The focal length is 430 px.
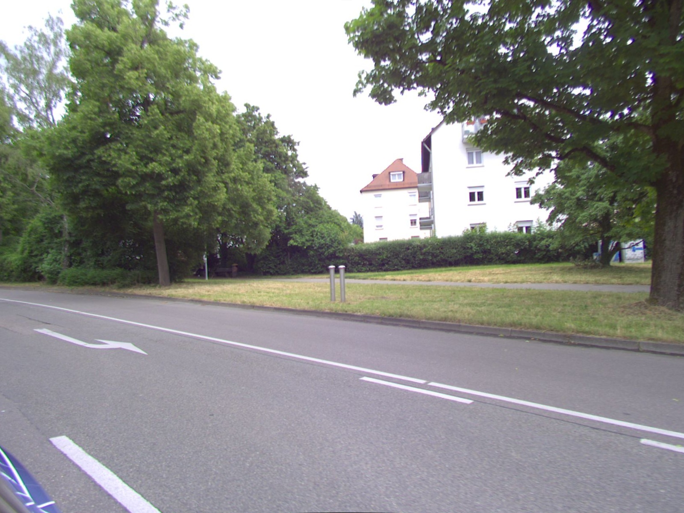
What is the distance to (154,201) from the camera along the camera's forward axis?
1742 centimetres

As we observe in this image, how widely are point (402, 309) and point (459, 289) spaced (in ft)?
23.9

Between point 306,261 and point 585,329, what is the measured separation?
2503 cm

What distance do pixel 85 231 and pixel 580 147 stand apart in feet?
76.4

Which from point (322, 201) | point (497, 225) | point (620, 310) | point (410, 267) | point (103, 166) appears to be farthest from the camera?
point (322, 201)

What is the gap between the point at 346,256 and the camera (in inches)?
1174

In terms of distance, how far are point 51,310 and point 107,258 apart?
1348 cm

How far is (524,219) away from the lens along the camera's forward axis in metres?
30.9

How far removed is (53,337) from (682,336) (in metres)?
11.8

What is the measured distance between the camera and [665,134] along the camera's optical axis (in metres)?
8.05

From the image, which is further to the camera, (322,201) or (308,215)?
(308,215)

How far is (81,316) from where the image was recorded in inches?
515

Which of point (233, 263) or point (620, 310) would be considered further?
point (233, 263)

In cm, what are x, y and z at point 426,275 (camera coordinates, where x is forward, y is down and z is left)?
(2592, 110, -514)

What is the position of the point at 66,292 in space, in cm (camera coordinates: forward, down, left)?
(2413, 193, 1536)

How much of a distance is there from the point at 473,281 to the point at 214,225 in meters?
12.7

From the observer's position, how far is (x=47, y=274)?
2606 cm

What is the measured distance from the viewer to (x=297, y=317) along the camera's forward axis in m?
11.5

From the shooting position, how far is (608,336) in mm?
7072

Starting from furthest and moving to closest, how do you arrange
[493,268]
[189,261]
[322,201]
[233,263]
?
[233,263] → [322,201] → [493,268] → [189,261]

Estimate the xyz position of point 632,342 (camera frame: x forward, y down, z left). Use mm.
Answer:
(6683, 1318, -4606)

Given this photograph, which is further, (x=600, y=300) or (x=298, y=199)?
(x=298, y=199)

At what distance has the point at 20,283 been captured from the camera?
3035 centimetres
